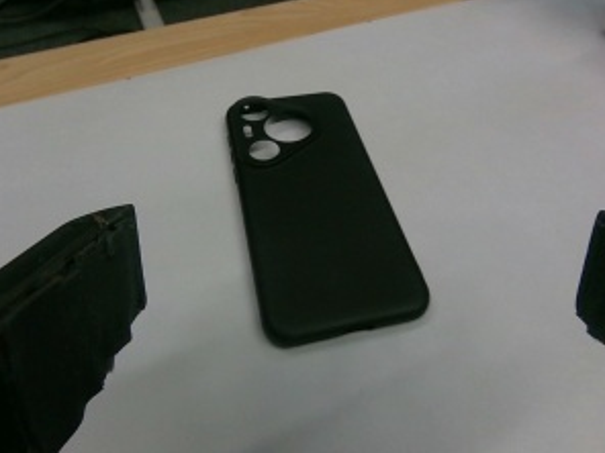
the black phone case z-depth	22cm
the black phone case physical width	8cm
